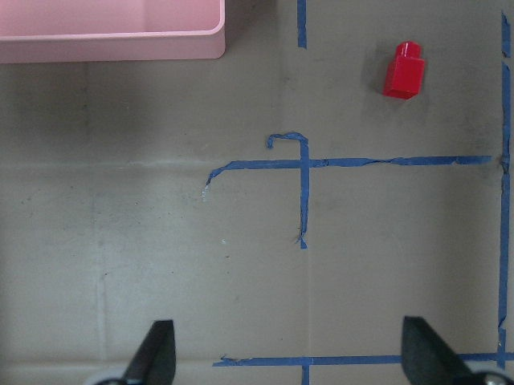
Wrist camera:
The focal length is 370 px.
the red block at pixel column 404, row 78 lateral position vs fingertips - 146 millimeters to the right.
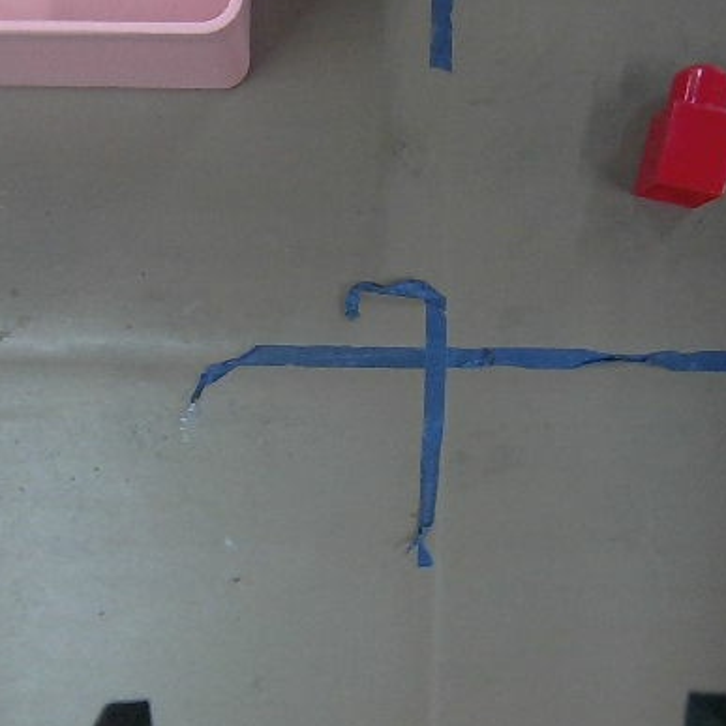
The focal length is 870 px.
the red block at pixel column 696, row 130 lateral position vs fingertips - 140 millimeters to the right.
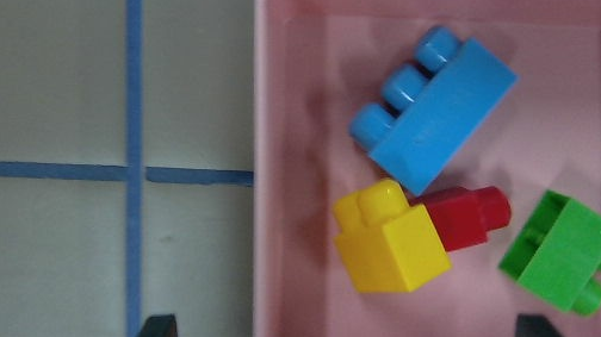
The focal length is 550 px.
the blue block at pixel column 442, row 107 lateral position vs fingertips - 66 millimeters to the right.
